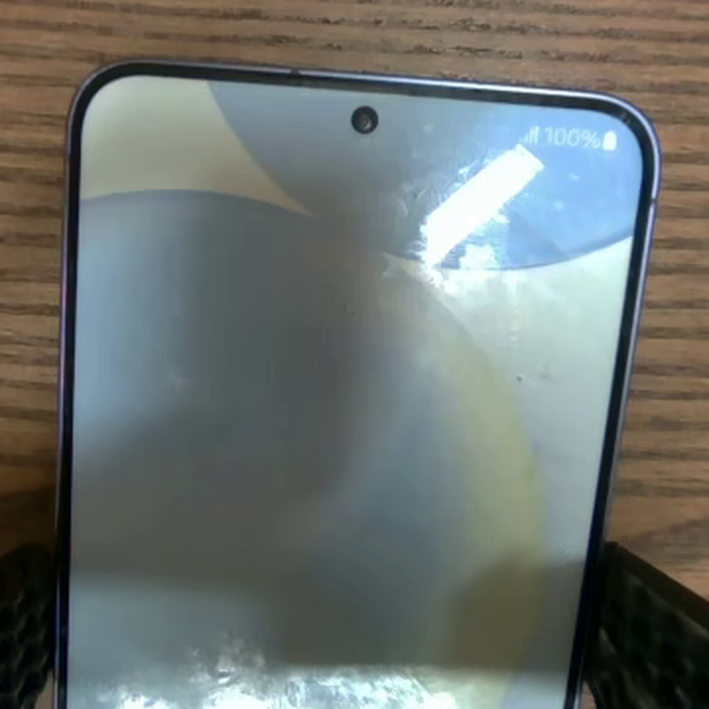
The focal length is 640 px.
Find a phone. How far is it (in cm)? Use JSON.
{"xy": [355, 239], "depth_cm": 8.2}
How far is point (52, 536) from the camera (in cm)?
9.6
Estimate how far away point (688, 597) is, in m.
0.08
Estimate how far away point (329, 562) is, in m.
0.09
